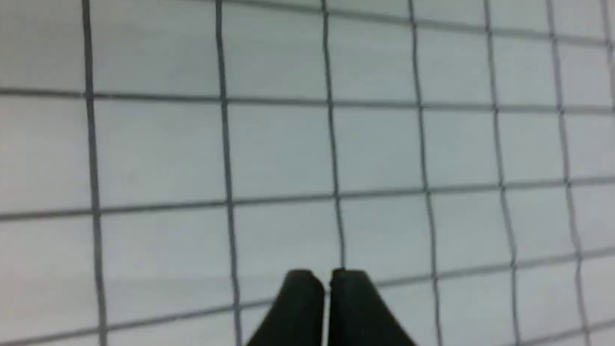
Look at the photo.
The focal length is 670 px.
**How much more distant than the point at (4, 244) is the point at (560, 193) (inches)?**
Depth difference is 5.4 in.

**Estimate the distance between the camera and the point at (85, 63). In inches, please.**
I'd say 8.8 in.

**Relative to the camera, is the point at (585, 107) nearer than the point at (433, 57)? Return a boolean.**
false

